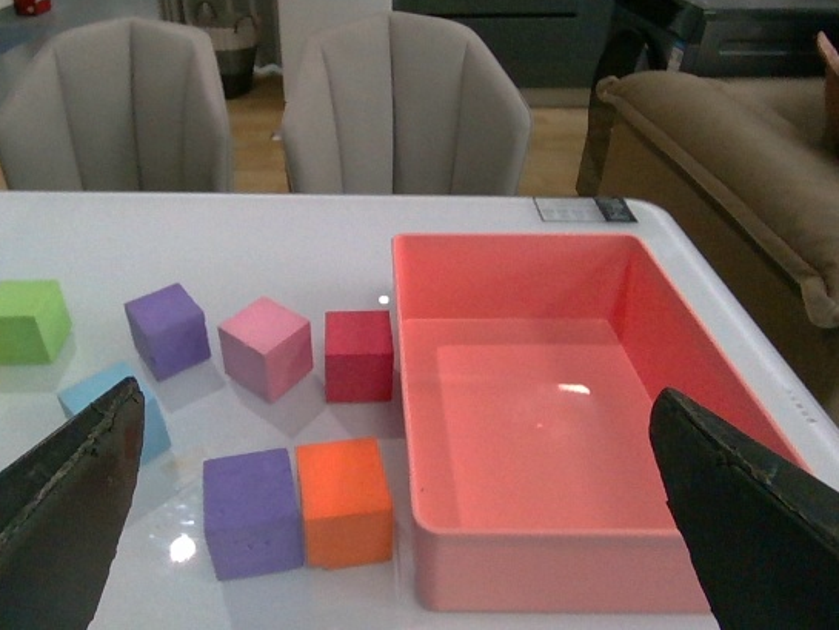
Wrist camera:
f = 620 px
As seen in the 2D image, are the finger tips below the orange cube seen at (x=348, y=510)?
no
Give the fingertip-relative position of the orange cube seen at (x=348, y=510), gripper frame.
0.8cm to the left; 26.9cm down; 19.2cm forward
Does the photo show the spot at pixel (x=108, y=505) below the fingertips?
yes
